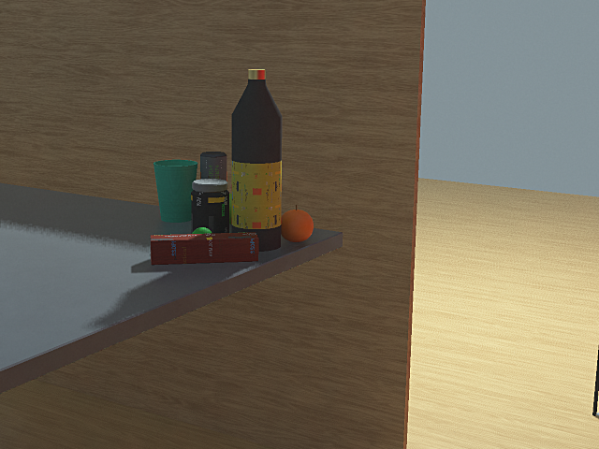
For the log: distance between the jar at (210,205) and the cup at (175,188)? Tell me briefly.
I get 0.17 m.
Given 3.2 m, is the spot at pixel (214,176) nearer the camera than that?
Yes.
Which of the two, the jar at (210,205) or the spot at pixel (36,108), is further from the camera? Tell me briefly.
That would be the spot at pixel (36,108).
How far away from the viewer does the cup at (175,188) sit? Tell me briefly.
The depth is 1.80 m.
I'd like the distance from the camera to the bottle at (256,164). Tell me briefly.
Depth: 1.57 m.
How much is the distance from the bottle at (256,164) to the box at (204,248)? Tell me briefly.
They're about 0.17 m apart.
